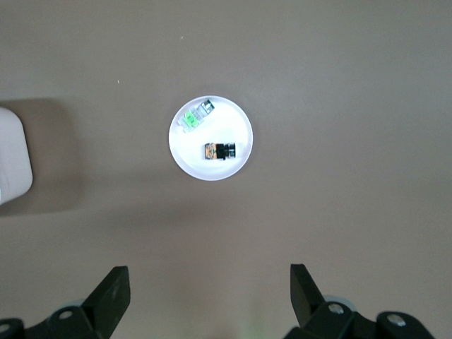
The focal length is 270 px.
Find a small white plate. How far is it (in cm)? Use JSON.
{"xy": [227, 125], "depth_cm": 61.1}
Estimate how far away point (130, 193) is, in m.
0.633
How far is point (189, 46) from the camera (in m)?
0.586
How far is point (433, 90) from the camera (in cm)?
61.0
